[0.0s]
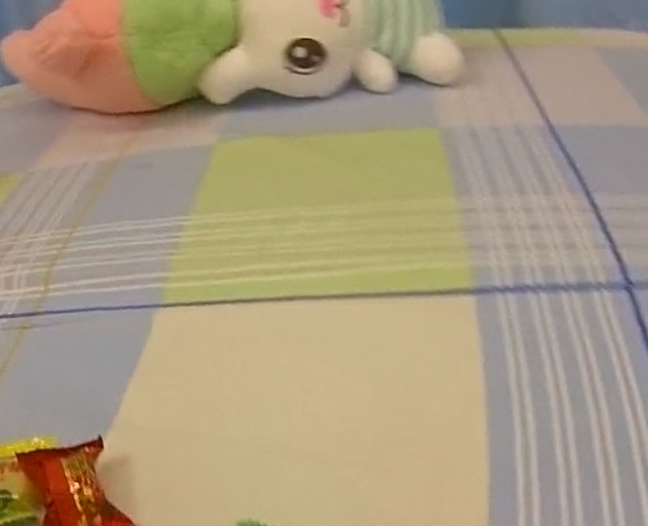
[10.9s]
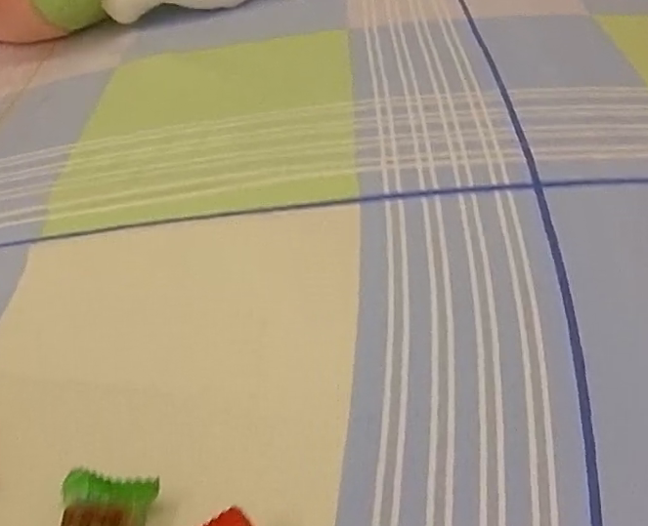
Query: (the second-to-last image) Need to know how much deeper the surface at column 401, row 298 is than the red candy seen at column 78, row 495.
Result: My estimate is 0.096m.
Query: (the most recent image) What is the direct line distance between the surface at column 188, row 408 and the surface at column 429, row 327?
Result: Around 0.084m, point to point.
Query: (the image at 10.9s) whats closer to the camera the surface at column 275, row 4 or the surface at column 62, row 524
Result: The surface at column 62, row 524, by the look of it.
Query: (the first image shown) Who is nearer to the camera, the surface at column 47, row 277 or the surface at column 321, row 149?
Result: The surface at column 47, row 277, by the look of it.
